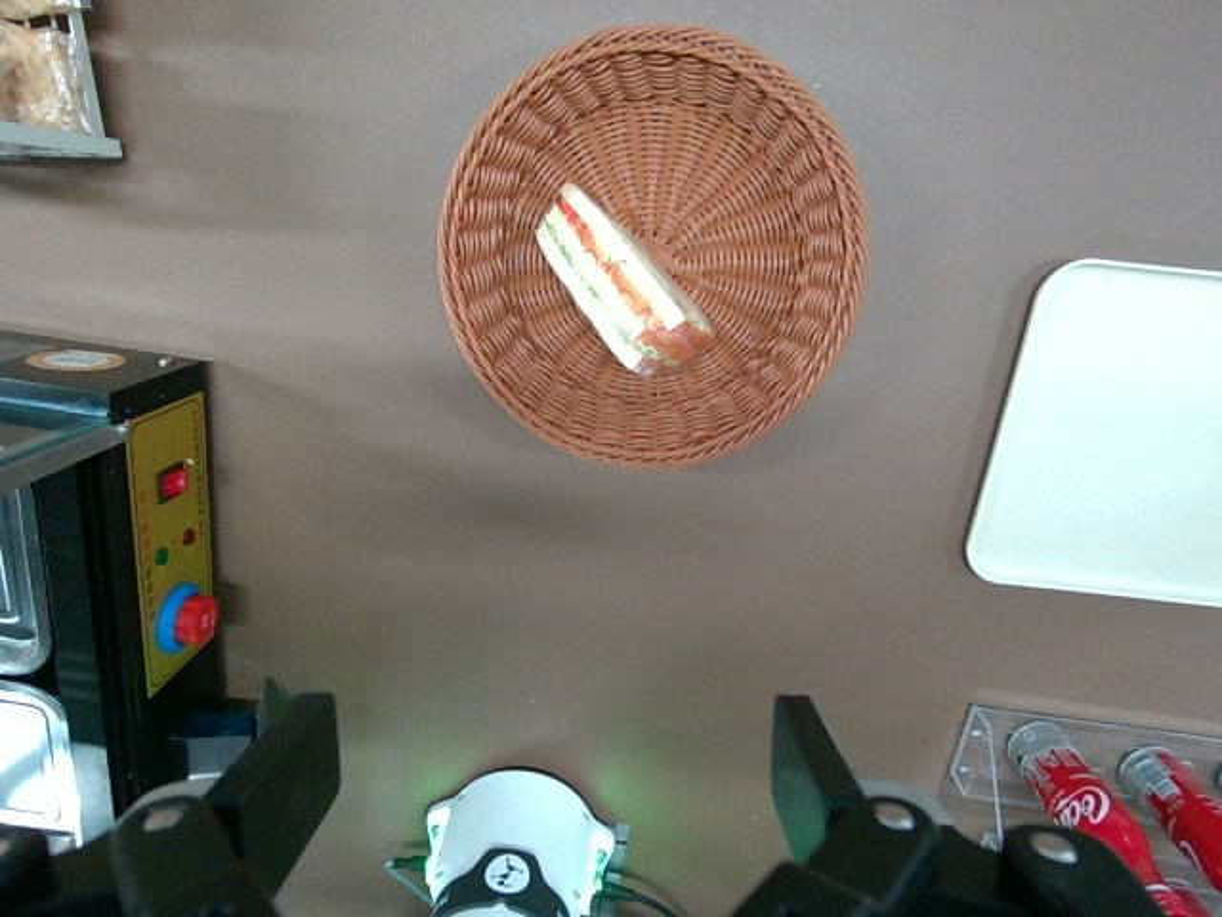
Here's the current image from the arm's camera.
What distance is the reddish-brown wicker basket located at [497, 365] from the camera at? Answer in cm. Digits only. 54.6
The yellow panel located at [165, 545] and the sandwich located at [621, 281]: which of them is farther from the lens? yellow panel
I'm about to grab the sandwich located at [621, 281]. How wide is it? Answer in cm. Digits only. 5.6
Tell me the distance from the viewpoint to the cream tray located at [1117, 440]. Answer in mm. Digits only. 583
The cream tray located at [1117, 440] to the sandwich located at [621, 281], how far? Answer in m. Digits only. 0.422
